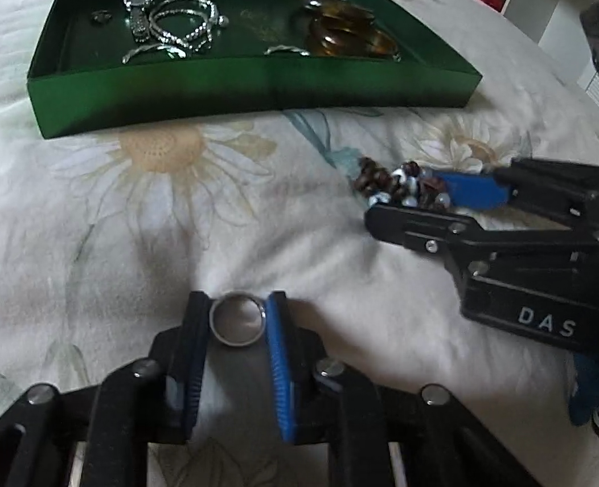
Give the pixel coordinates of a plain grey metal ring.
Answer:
[237, 318]

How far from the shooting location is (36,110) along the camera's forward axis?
113 mm

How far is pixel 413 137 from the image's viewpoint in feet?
0.642

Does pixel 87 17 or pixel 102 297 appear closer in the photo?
pixel 102 297

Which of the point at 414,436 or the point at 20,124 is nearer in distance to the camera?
the point at 414,436

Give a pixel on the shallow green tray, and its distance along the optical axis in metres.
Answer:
(243, 93), 0.159 metres

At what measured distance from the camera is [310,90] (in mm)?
175

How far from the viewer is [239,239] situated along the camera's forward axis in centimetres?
12.6

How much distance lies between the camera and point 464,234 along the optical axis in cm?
11.8

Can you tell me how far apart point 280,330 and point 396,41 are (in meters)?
0.299

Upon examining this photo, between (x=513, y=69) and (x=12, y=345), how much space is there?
0.538m

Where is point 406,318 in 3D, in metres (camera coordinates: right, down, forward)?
(0.042, 0.029, 0.129)

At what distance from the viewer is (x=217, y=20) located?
0.215 m

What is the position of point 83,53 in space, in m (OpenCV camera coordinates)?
(-0.131, -0.117, 0.164)

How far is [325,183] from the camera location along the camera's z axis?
0.153m

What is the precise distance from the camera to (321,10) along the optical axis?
0.772 feet

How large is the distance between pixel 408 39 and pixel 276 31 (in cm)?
13.5

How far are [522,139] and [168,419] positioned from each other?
31.3cm

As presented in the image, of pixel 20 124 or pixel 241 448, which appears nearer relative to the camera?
pixel 241 448
